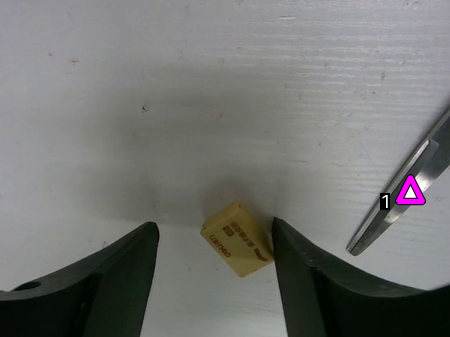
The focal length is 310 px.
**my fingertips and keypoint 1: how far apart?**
3.5 inches

